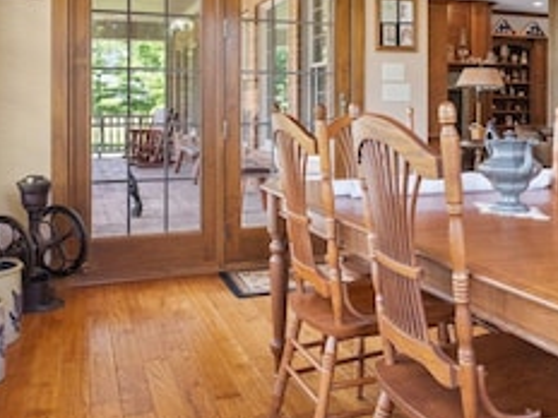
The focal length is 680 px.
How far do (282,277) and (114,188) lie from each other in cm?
182

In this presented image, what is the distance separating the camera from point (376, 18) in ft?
14.2

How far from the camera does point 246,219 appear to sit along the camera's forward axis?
4351 millimetres

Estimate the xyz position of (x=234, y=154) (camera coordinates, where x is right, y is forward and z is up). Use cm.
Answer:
(-25, 424, 35)

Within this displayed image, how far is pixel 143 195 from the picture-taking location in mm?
4149

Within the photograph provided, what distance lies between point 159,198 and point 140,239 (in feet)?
0.84

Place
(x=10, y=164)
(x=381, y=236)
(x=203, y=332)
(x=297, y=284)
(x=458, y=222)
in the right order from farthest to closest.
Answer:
1. (x=10, y=164)
2. (x=203, y=332)
3. (x=297, y=284)
4. (x=381, y=236)
5. (x=458, y=222)

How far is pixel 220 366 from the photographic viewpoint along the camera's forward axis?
9.40 feet

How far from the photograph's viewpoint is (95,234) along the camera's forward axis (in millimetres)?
4065

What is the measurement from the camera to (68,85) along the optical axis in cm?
387

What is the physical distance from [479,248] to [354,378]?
1281 millimetres

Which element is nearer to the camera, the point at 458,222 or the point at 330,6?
the point at 458,222

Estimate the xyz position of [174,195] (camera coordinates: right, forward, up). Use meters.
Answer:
(-0.60, 4.19, 0.10)

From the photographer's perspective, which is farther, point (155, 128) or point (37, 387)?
point (155, 128)

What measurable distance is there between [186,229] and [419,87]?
5.90 ft

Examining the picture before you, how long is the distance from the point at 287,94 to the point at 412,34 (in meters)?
0.96

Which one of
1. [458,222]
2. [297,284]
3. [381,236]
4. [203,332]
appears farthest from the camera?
[203,332]

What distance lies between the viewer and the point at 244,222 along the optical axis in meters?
4.34

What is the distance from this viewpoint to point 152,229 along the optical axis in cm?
419

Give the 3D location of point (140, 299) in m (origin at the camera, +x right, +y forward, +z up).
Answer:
(-0.70, 3.83, -0.45)

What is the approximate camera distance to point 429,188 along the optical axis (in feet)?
8.03

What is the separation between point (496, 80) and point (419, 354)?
19.5 ft
